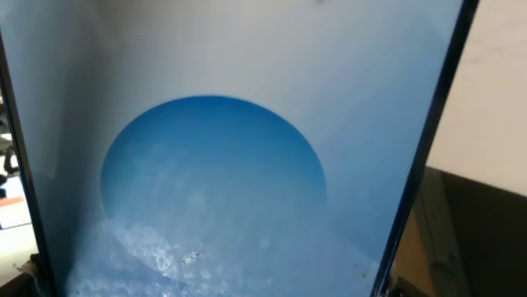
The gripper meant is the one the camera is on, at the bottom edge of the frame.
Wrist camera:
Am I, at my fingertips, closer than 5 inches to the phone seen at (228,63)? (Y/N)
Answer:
Y.
